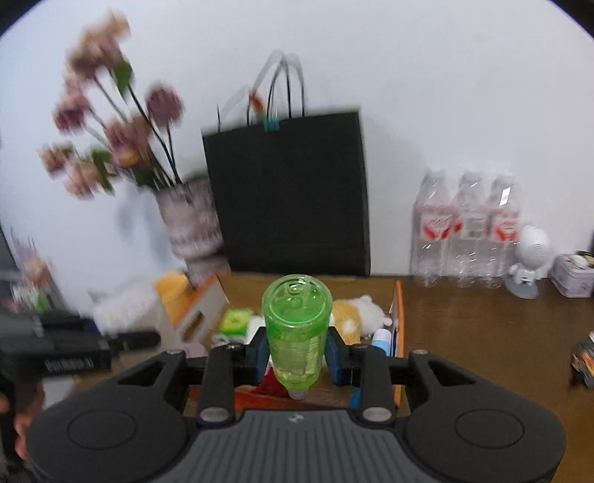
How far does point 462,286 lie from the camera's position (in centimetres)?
46.9

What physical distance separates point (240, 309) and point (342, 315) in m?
0.236

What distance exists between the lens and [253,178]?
0.404 m

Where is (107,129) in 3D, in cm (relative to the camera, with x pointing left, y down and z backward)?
(29.4, -21.2, -31.0)

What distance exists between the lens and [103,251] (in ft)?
2.701

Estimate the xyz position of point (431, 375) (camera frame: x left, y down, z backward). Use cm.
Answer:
(-4.0, 3.2, -7.1)

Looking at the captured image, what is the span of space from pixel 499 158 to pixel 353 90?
0.280 metres

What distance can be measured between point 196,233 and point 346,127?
13.08 inches

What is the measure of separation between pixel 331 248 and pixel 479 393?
1.237 ft

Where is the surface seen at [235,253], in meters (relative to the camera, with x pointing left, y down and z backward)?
(0.115, -0.026, -0.492)

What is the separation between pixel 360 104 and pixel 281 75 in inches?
5.72

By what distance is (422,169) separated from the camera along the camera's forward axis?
42.3 centimetres

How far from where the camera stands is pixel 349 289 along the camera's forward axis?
43.5 centimetres

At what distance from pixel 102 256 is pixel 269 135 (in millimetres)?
851

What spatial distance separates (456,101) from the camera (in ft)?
1.105

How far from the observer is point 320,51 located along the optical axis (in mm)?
354

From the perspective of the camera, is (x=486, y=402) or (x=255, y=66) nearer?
(x=486, y=402)

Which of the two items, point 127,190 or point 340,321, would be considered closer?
point 340,321

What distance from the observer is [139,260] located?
30.49 inches

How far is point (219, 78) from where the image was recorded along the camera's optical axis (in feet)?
1.373

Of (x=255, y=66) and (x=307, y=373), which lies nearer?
(x=307, y=373)

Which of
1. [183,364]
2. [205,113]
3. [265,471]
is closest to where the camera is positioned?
[265,471]

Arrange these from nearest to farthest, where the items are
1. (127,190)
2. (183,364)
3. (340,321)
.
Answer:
(183,364) → (340,321) → (127,190)
